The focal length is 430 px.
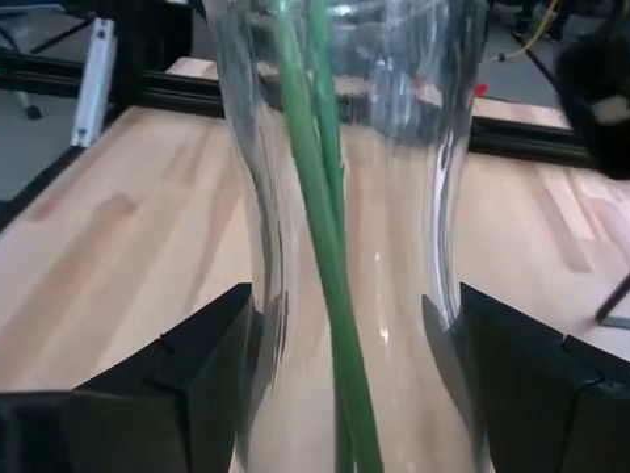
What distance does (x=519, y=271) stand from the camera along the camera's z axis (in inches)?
15.37

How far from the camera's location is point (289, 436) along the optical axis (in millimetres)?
87

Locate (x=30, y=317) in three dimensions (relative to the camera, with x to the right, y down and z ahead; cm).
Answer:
(-20.4, 5.8, 30.6)

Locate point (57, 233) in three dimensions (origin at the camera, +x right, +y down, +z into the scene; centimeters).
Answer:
(-22.4, -0.3, 37.1)

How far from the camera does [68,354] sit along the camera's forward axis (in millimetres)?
289

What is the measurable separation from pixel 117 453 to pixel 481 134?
1.890 ft

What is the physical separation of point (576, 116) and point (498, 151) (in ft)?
1.30

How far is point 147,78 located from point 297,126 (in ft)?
1.83

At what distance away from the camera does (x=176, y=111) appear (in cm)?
55.5

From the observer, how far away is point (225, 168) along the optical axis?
0.47 m

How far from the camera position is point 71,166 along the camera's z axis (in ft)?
1.47

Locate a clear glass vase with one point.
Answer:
[353,197]

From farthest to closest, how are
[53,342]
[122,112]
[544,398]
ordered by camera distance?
[122,112], [53,342], [544,398]

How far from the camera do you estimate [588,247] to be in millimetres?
425

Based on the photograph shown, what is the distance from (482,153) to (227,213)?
0.34 metres

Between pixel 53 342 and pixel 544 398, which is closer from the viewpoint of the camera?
pixel 544 398

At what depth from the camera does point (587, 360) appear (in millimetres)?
64
